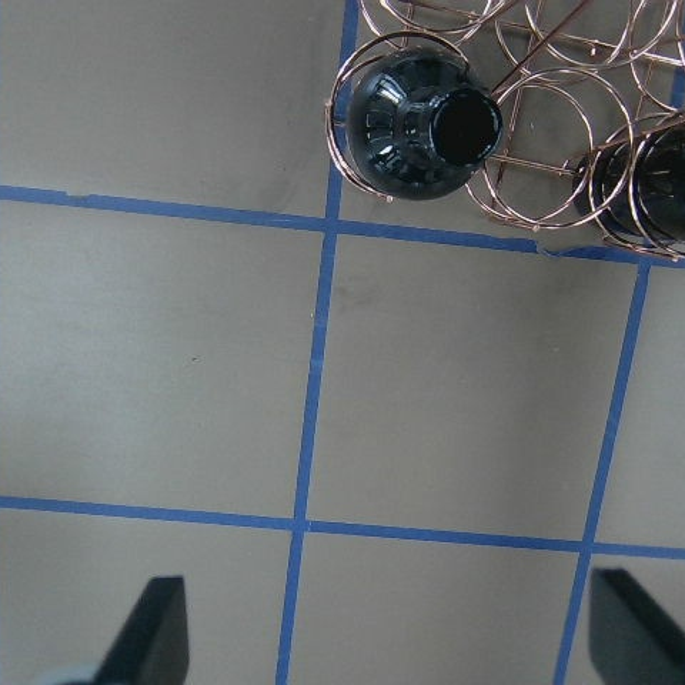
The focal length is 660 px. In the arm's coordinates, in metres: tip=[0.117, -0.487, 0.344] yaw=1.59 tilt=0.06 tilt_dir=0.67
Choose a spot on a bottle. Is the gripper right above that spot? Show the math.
Bottle: at (424, 122)
Where the gripper would land: (334, 348)
Gap right in the picture ≈ 0.026 m
Gap up in the picture ≈ 0.123 m
Picture right, in the arm's axes = (cos(yaw), sin(yaw)) = (cos(1.59), sin(1.59)) = (-0.019, 1.000)
Picture up, in the arm's axes = (-sin(yaw), cos(yaw)) = (-1.000, -0.019)
Move = gap right × picture right + gap up × picture up = 0.026 × (-0.019, 1.000) + 0.123 × (-1.000, -0.019) = (-0.123, 0.024) m
New position = tip + move = (0.117, -0.487) + (-0.123, 0.024) = (-0.006, -0.463) m
Distance to move = √((-0.123)² + 0.024²) = 0.125 m
Lined up (within 0.02 m)? 0.125 ≥ 0.02, so no
